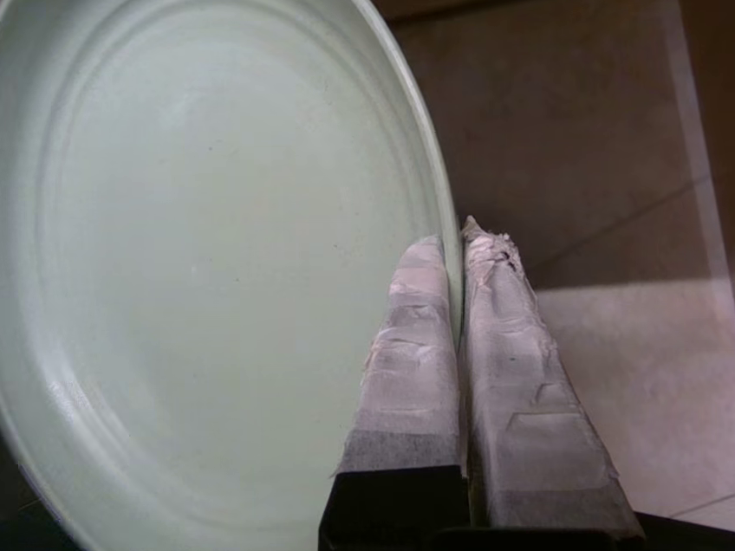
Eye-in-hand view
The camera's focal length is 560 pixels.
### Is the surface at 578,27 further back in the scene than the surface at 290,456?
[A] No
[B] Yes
B

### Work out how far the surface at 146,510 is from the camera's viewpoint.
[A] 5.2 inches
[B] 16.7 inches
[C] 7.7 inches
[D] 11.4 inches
C

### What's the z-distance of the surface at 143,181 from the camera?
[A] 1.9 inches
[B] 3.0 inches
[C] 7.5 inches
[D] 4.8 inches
C

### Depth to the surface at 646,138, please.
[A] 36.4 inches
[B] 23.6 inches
B

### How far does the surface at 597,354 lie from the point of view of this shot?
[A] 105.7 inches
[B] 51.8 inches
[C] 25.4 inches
C

